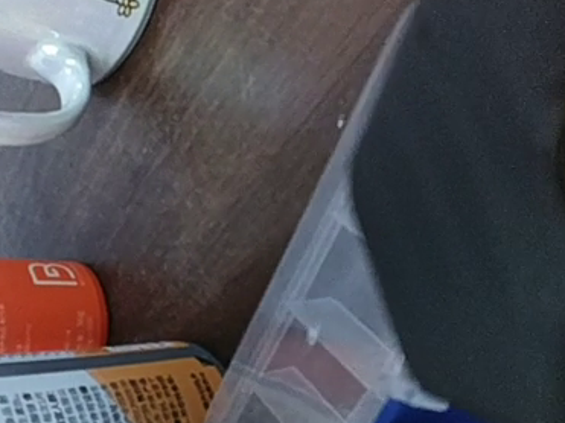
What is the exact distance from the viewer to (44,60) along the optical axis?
0.611ft

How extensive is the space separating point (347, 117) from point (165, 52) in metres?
0.095

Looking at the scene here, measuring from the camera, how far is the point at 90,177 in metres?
0.223

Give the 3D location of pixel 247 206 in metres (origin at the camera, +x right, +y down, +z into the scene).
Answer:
(-0.011, -0.002, 0.164)

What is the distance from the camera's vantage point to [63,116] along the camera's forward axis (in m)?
0.176

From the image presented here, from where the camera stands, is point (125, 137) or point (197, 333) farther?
point (125, 137)

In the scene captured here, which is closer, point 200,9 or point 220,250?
point 220,250

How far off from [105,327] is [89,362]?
7.5 cm

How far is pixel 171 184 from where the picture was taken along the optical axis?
7.39 inches

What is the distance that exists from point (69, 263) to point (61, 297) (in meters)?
0.025

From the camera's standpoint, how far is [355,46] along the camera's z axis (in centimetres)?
14.5

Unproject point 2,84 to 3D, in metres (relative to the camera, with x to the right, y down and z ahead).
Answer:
(-0.195, -0.091, 0.315)

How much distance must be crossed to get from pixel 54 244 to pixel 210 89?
12.2 cm

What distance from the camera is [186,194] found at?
182 mm

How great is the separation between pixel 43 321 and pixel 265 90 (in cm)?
11.8

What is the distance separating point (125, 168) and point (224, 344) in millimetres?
89

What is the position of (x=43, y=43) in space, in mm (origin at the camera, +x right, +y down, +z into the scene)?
(-94, -68, 181)

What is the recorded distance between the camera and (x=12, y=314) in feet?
0.547

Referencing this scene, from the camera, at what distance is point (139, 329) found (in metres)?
0.191

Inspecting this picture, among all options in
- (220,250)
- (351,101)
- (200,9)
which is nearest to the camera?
(351,101)

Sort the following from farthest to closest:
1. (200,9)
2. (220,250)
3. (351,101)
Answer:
(200,9) → (220,250) → (351,101)

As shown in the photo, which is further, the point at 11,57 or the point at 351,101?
the point at 11,57

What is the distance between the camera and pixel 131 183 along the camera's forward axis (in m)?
0.203
